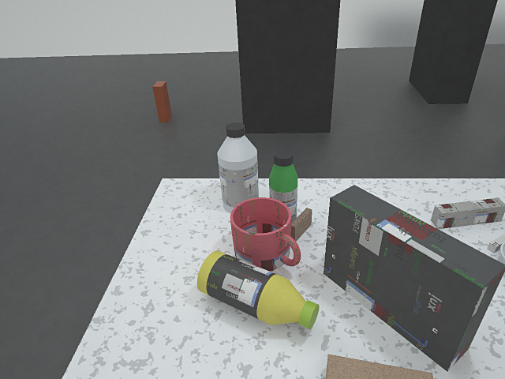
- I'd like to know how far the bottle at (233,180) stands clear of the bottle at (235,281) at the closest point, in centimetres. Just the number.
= 13.5
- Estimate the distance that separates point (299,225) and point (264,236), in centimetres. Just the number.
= 9.9
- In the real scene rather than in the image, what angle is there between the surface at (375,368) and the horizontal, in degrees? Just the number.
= 0
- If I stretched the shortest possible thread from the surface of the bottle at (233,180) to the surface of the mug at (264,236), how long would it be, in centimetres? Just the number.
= 5.7
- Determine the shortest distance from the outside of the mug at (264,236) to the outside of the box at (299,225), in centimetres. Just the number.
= 0.6
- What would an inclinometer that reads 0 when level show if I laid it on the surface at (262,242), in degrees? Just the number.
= 90
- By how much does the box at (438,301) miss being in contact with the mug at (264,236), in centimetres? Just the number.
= 3.3
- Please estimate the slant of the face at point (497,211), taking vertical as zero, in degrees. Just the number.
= 1
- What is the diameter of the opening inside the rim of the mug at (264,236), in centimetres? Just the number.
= 7.9
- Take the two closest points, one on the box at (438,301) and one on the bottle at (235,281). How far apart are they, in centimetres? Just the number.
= 6.4
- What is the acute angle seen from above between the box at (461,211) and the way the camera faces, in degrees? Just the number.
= 84
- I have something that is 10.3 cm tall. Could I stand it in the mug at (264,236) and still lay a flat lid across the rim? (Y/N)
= N
